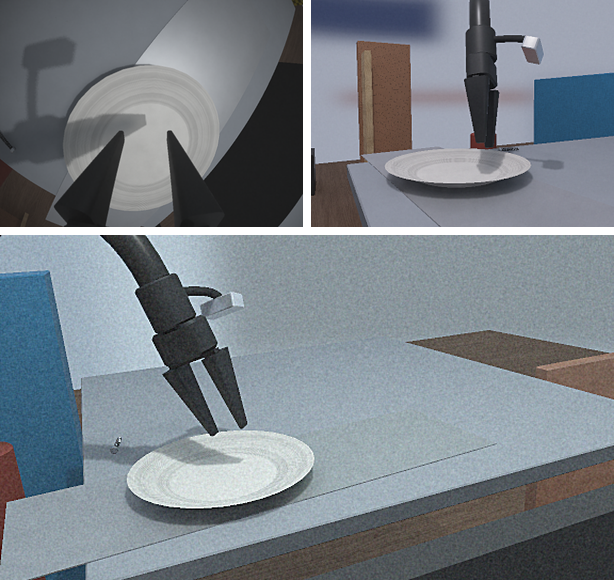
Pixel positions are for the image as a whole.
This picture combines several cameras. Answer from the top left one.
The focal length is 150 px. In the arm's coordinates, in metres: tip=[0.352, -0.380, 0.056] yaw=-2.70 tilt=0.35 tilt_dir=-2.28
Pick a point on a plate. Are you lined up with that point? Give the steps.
Plate: at (145, 129)
Spot straight below the gripper: (136, 123)
Offset right in the picture ~ 0.012 m
Offset up in the picture ~ -0.011 m
Picture right, in the arm's axes = (cos(yaw), sin(yaw)) = (cos(-2.70), sin(-2.70)) = (-0.904, -0.427)
Picture up, in the arm's axes = (-sin(yaw), cos(yaw)) = (0.427, -0.904)
Move = offset right * picture right + offset up * picture up = 0.012 * (-0.904, -0.427) + (-0.011) * (0.427, -0.904) = (-0.016, 0.005) m
Target = tip + move = (0.352, -0.380) + (-0.016, 0.005) = (0.336, -0.375) m
Distance to move = sqrt((-0.016)**2 + 0.005**2) = 0.017 m
Lined up (within 0.02 m)? 0.017 < 0.02, so yes
